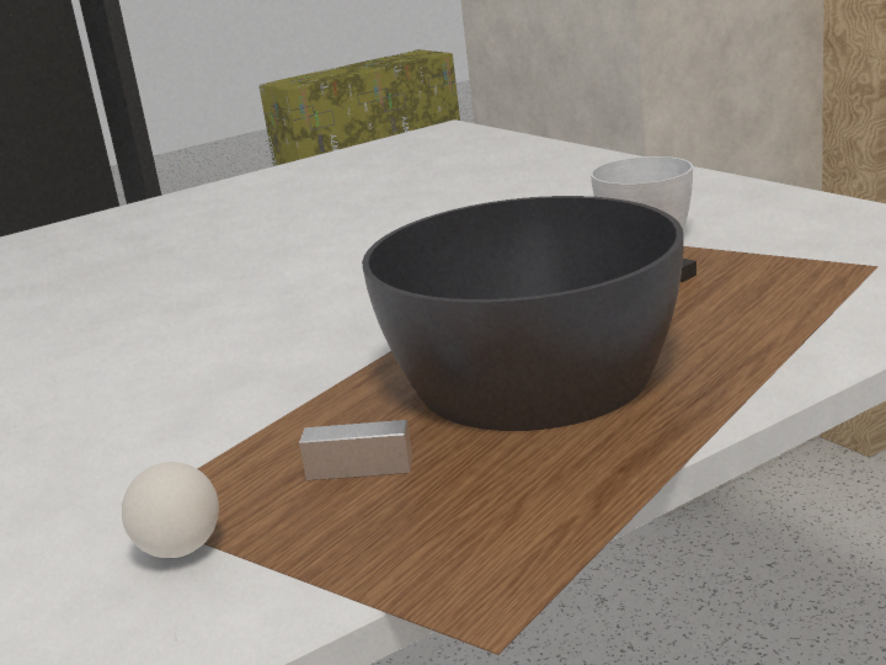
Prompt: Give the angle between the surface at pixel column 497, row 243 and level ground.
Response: 79 deg

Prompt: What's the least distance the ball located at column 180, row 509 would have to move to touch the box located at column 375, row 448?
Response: 6.9 cm

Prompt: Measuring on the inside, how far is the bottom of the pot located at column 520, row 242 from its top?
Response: 10.5 cm

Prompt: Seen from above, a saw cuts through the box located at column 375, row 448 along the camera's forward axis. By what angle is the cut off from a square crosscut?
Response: 4 deg

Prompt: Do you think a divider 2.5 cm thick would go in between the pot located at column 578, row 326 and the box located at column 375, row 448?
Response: yes

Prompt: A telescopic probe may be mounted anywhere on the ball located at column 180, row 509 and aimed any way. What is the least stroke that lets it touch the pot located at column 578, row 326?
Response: 16.5 cm

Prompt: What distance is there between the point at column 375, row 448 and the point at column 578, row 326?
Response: 15.3 cm

